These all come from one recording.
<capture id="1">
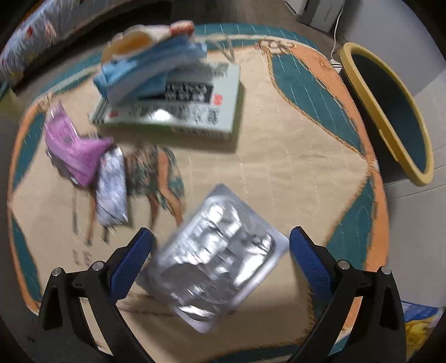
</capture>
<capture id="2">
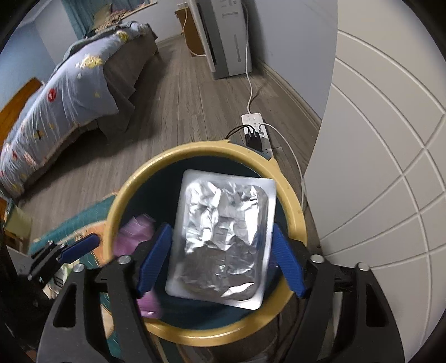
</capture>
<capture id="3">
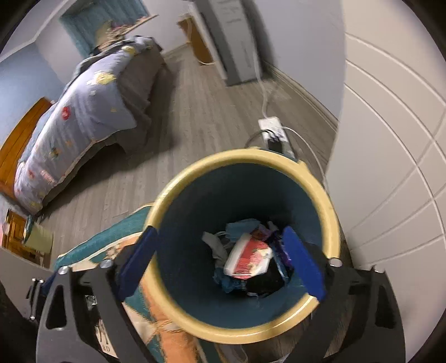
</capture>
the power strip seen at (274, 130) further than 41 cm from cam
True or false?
True.
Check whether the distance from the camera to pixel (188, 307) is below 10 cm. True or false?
False.
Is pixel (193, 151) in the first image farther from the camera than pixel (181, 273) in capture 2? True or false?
True.
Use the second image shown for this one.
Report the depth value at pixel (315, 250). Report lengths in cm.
36.0
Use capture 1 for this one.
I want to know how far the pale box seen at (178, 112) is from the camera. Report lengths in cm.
11.3
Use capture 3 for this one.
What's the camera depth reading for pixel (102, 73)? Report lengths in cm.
52.0
